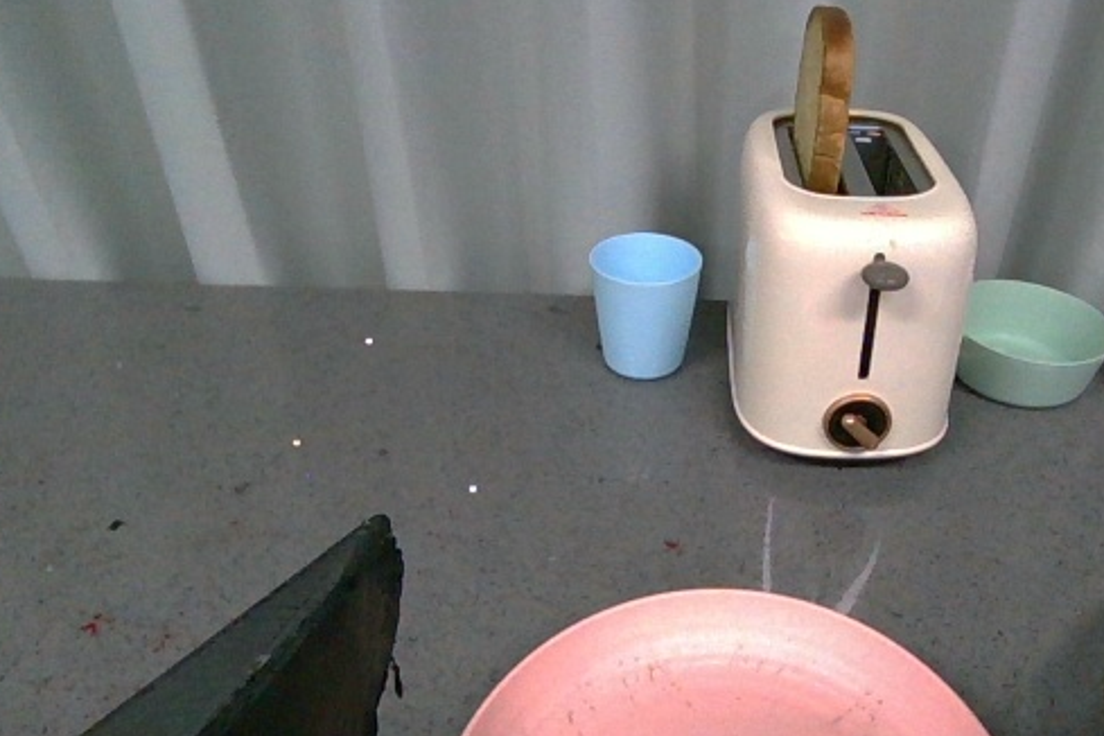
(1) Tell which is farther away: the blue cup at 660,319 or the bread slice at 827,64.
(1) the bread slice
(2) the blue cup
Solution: (2) the blue cup
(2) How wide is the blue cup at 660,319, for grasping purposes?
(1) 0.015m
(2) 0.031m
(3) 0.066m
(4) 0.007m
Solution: (3) 0.066m
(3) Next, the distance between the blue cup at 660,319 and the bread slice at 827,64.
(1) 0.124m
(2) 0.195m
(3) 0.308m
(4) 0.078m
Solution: (2) 0.195m
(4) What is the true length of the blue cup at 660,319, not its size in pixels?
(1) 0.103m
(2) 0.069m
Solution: (1) 0.103m
